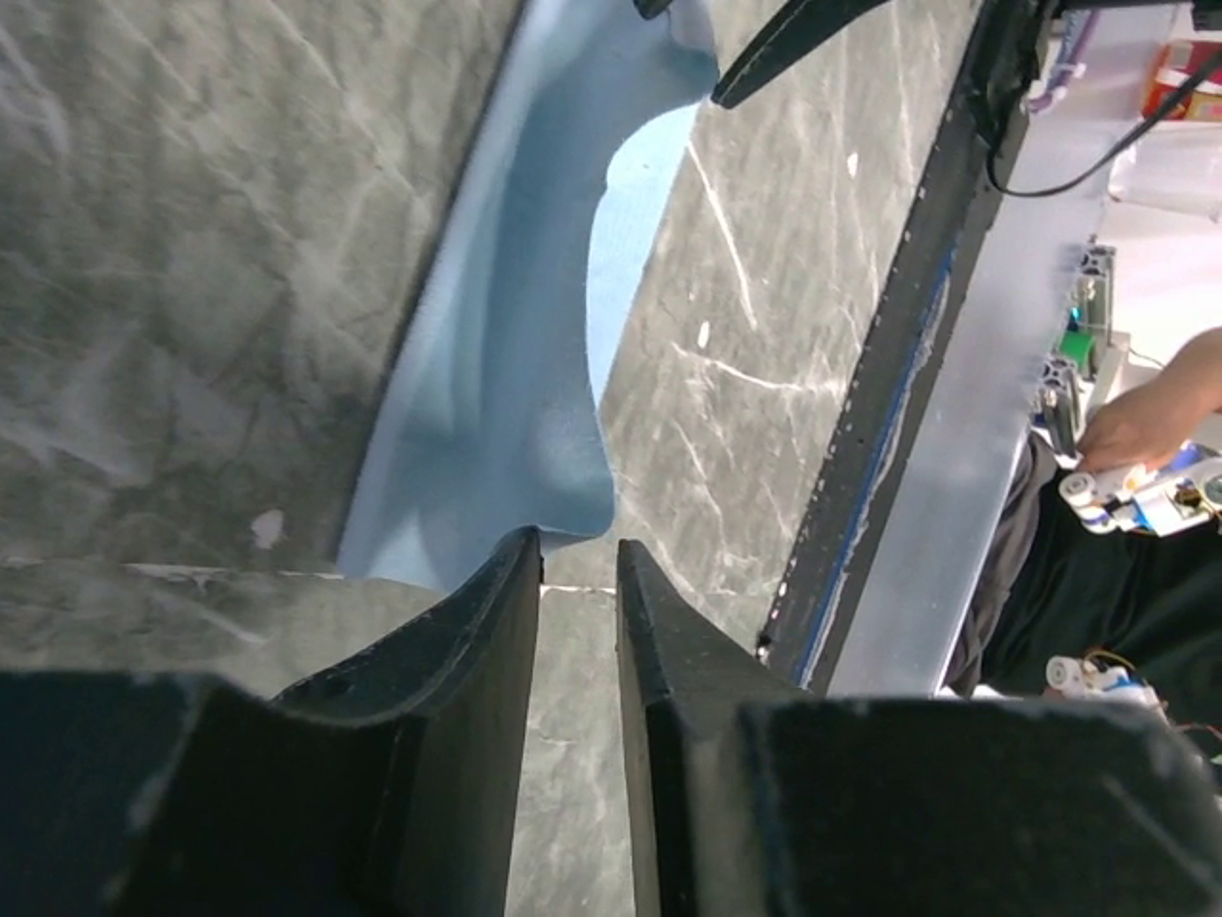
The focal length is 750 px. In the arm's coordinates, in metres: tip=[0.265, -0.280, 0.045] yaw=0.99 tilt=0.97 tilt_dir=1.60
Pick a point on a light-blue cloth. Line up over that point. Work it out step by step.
Light-blue cloth: pixel (485, 447)
Spot straight below the gripper: (502, 518)
Offset right in the image ≈ 0.001 m
Offset up in the image ≈ 0.014 m
Image right, in the arm's axes = (cos(yaw), sin(yaw)) = (cos(0.99), sin(0.99)) = (0.549, 0.836)
Image up, in the arm's axes = (-sin(yaw), cos(yaw)) = (-0.836, 0.549)
Move = offset right × image right + offset up × image up = 0.001 × (0.549, 0.836) + 0.014 × (-0.836, 0.549) = (-0.011, 0.009) m
Goal = tip + move = (0.265, -0.280) + (-0.011, 0.009) = (0.254, -0.271) m
Distance to move = √((-0.011)² + 0.009²) = 0.014 m
Lined up to begin with (within 0.02 m)? 0.014 < 0.02, so yes
